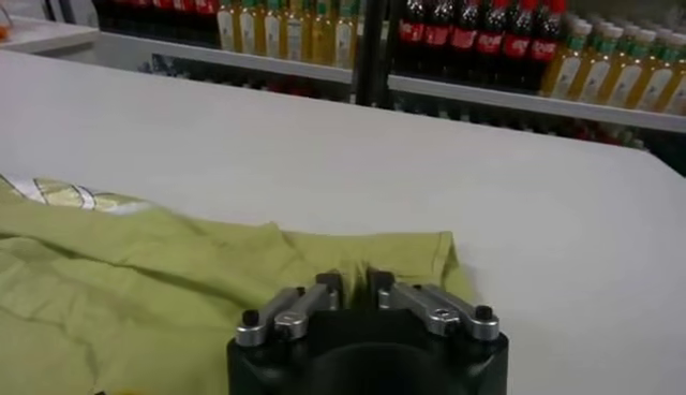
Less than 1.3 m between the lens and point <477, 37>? yes
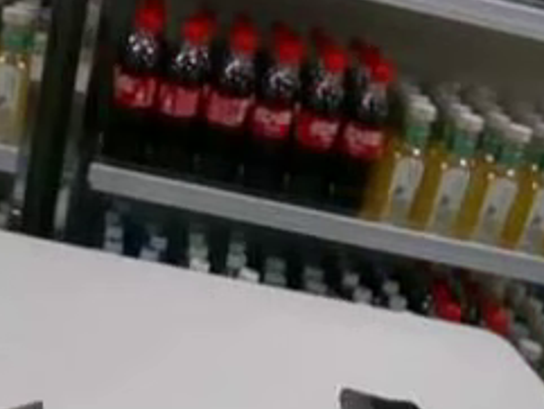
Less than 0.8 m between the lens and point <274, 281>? no
